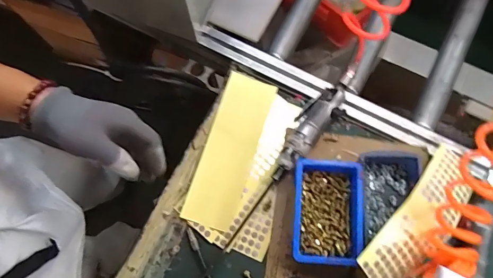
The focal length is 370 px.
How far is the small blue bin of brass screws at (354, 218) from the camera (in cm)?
57.0
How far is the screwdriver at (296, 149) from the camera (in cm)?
60.3
